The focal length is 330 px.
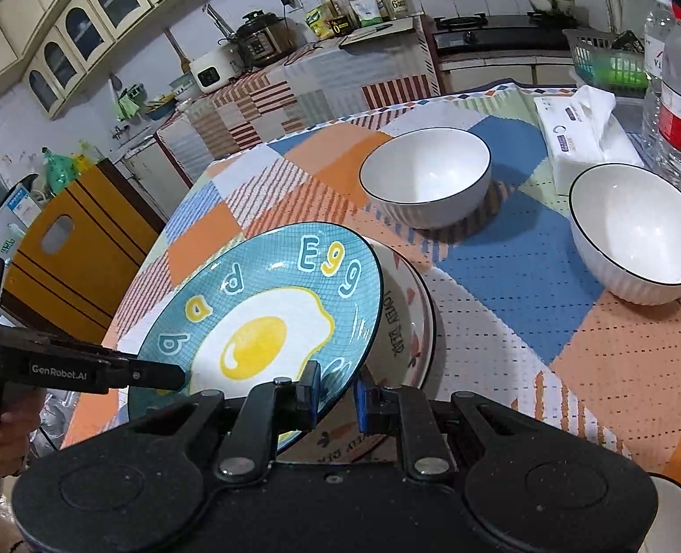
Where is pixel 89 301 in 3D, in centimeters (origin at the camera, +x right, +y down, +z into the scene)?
(-54.0, 4.4, 55.9)

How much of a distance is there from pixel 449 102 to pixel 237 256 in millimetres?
424

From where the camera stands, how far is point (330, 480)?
0.053 metres

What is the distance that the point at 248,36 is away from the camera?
1.171m

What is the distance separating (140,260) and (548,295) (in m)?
0.774

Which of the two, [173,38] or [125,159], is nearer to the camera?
[173,38]

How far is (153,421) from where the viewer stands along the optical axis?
0.210ft

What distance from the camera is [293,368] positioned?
0.157 m

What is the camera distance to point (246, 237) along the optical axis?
412 millimetres

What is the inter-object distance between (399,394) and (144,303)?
1.488 ft

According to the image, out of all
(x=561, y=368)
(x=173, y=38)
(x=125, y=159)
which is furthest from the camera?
(x=125, y=159)

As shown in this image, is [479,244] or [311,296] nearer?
[311,296]

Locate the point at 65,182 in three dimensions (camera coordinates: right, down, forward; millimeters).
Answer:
(-1974, -720, 1689)

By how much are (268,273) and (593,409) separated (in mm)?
234

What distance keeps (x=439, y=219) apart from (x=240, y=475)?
0.240 meters

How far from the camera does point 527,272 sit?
232 mm

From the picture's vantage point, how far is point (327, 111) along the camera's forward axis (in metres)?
1.232

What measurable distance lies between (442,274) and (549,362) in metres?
0.113

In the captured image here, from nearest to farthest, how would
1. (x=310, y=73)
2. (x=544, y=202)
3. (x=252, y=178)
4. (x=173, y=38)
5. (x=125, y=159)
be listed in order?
(x=544, y=202) → (x=252, y=178) → (x=310, y=73) → (x=173, y=38) → (x=125, y=159)

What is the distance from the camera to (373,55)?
3.290 feet

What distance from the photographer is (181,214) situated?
561 mm

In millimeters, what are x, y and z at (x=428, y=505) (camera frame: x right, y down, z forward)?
(16, 39, 46)

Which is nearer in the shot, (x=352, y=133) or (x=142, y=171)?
(x=352, y=133)
